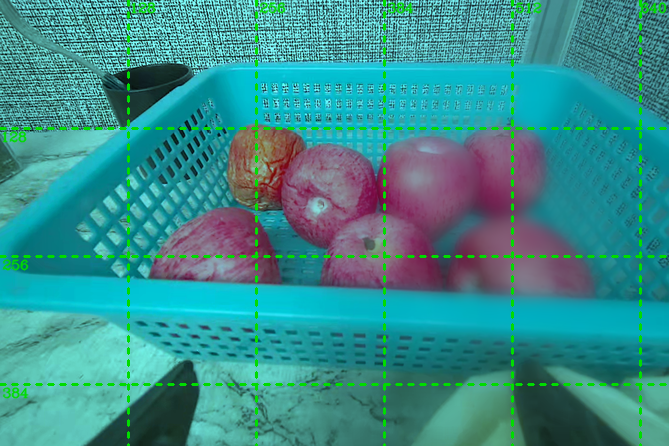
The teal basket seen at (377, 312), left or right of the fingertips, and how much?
0.6 cm right.
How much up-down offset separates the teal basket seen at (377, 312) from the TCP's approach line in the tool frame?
0.5 cm up.
